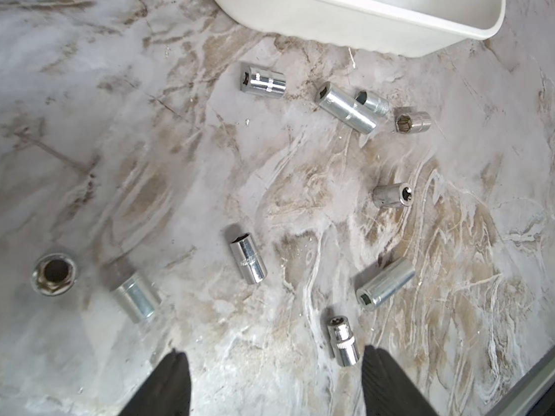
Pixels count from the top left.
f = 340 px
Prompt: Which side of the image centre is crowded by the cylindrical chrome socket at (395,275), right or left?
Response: right

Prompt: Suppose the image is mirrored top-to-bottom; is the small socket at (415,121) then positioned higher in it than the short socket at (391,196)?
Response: no

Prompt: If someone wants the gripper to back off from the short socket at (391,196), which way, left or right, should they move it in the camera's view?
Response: left

